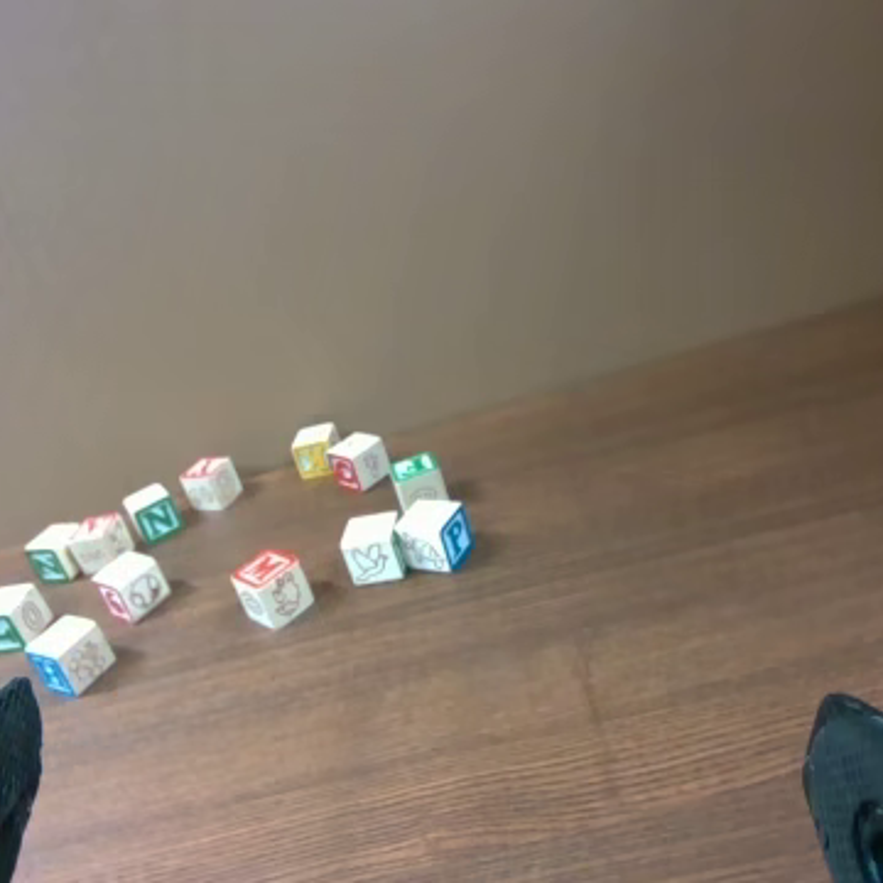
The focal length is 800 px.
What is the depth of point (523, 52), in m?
0.534
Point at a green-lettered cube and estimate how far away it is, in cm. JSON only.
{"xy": [8, 616], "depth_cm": 48.8}
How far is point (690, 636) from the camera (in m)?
0.355
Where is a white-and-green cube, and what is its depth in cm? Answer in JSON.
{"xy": [418, 474], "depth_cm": 50.1}
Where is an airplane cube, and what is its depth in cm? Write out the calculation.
Pixel: (69, 651)
Endpoints: (43, 681), (97, 627)
Size in pixels = sqrt((97 - 43)^2 + (681 - 627)^2) = 76 px
Physical size ≈ 4.1 cm
Distance from the camera = focal length * physical size / size in pixels = 800 * 4.1 / 76 = 43.2 cm
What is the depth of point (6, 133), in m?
0.529
